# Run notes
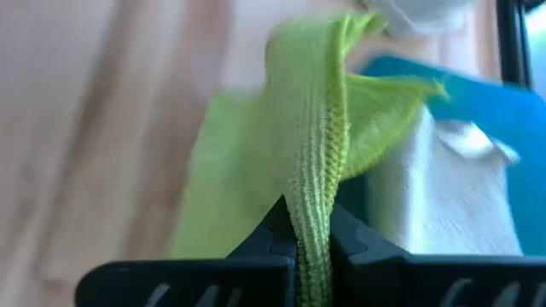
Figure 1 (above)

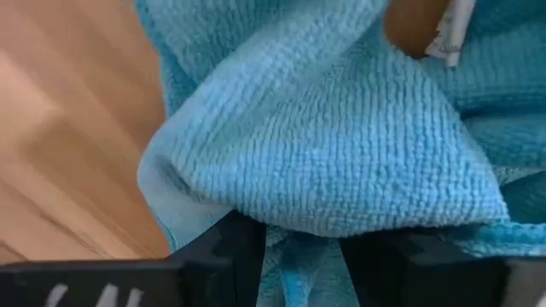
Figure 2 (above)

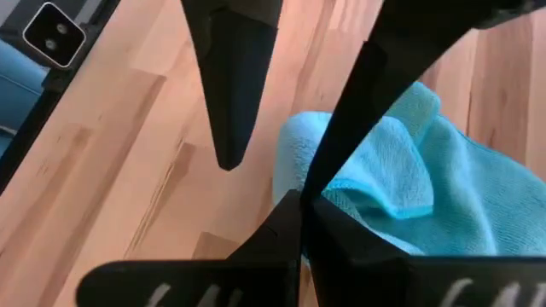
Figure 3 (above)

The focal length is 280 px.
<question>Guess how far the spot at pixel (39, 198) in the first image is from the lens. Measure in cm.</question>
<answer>17.1</answer>
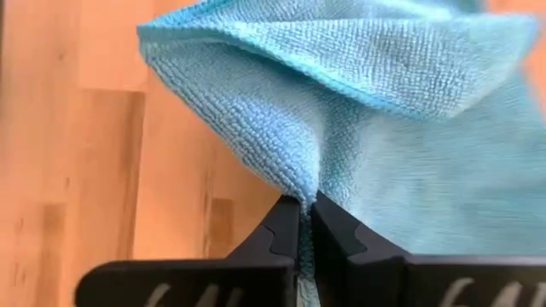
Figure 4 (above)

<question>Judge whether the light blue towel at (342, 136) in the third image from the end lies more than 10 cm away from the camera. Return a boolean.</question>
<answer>False</answer>
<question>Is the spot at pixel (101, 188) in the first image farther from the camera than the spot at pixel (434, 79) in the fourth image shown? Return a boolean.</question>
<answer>True</answer>
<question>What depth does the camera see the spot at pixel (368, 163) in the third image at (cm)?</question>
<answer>18.6</answer>
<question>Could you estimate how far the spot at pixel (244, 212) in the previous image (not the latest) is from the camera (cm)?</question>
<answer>21.7</answer>
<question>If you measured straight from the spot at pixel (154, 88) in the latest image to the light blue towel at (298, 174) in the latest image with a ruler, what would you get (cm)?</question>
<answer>10.4</answer>
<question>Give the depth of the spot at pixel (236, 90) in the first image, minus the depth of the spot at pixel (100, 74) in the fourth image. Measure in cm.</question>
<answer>7.4</answer>
